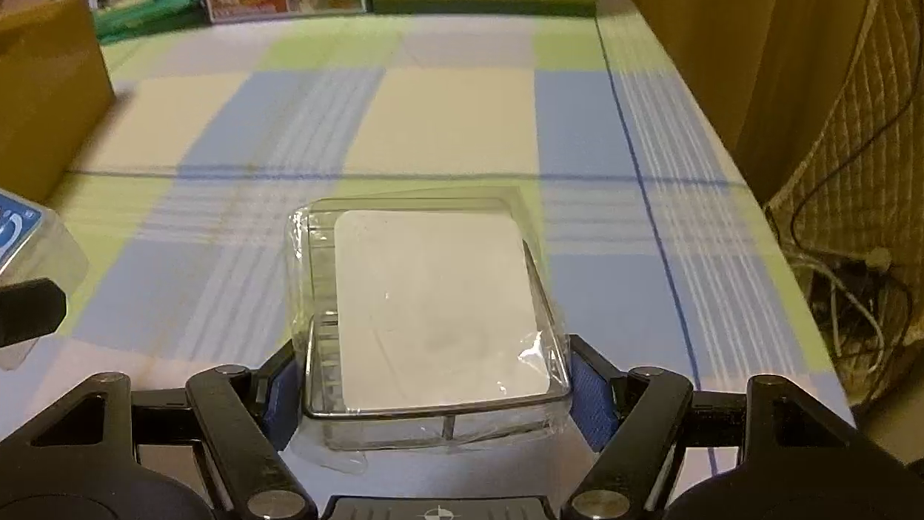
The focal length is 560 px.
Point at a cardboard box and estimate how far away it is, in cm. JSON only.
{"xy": [1, 105], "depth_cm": 33.0}
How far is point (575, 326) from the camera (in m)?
0.294
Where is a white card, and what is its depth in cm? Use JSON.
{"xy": [432, 289], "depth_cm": 13.0}
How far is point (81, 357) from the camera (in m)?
0.277
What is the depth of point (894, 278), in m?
0.567
